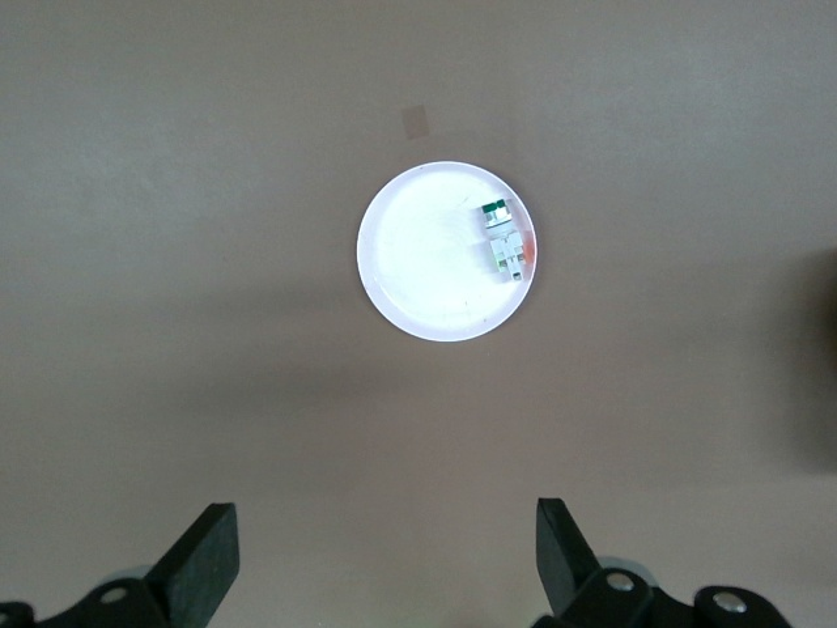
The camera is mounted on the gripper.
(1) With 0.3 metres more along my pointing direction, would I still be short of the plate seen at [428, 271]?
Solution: yes
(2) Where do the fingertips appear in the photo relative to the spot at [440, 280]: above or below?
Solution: In the photo, the fingertips are below the spot at [440, 280].
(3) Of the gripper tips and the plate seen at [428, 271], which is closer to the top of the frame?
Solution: The plate seen at [428, 271] is nearer the top of the frame than the gripper tips.
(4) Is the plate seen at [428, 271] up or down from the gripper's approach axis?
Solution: In the end effector's frame, pointing straight at the plate seen at [428, 271] requires the gripper to move up.
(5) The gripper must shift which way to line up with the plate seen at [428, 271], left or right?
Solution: With respect to the fingers, the plate seen at [428, 271] is located on the right.
